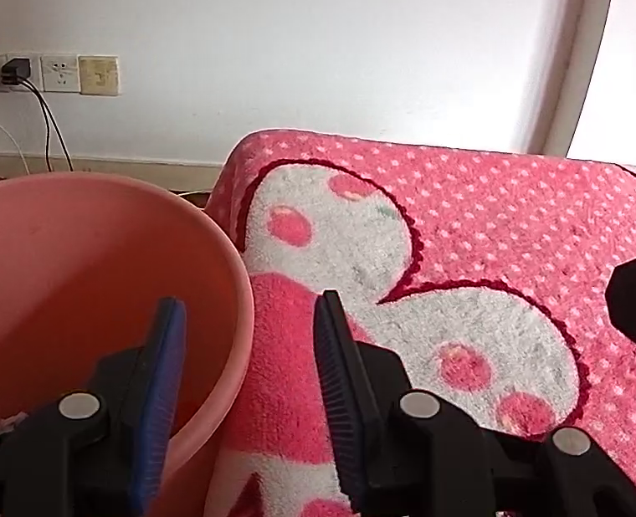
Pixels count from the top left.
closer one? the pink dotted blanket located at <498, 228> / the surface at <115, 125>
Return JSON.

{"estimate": "pink dotted blanket located at <498, 228>"}

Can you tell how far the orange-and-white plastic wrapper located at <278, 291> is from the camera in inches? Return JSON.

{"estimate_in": null}

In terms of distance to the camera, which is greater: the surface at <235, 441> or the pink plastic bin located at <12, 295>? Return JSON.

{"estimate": "pink plastic bin located at <12, 295>"}

